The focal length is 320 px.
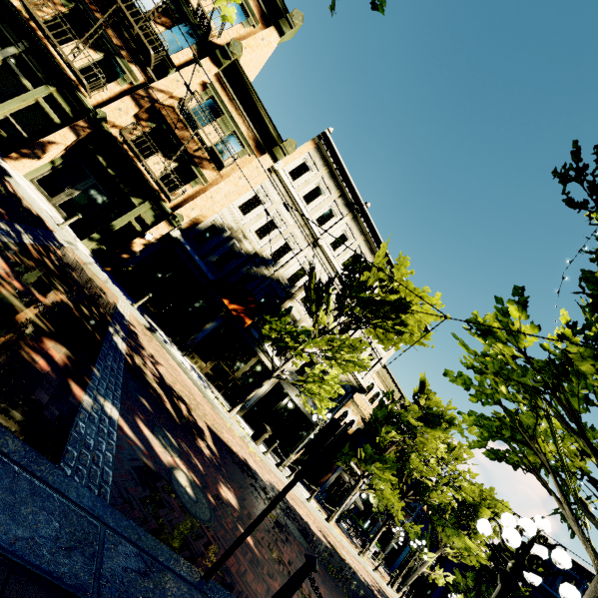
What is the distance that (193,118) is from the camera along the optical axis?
15.7 metres

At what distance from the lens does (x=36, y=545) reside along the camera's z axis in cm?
197

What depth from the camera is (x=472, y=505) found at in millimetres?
23017

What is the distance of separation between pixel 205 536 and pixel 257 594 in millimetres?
1068

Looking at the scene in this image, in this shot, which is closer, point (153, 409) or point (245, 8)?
point (153, 409)

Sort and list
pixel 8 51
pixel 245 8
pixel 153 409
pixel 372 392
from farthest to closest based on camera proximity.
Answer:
pixel 372 392, pixel 245 8, pixel 8 51, pixel 153 409

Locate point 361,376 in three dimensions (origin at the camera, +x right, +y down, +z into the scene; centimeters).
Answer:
(450, 551, 2282)

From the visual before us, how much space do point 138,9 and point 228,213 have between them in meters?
9.07

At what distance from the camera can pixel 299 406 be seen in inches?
815

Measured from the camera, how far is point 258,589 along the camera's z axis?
451 cm

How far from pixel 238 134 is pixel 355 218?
8876 millimetres

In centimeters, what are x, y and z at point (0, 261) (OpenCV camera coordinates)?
(-476, -62, 518)

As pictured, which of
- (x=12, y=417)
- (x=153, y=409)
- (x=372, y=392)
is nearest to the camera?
(x=12, y=417)

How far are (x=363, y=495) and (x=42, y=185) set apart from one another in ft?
88.4

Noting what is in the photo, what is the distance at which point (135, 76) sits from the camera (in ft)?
46.3

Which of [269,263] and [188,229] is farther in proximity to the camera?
[269,263]

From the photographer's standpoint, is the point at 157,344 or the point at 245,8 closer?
the point at 157,344

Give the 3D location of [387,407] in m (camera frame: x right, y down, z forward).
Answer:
(5.52, 6.70, 19.84)

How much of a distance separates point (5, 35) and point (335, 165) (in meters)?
15.5

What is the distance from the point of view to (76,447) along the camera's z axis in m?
3.29

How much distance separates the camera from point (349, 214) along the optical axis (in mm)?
20732

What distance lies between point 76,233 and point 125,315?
618 cm

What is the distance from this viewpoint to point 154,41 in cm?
1392
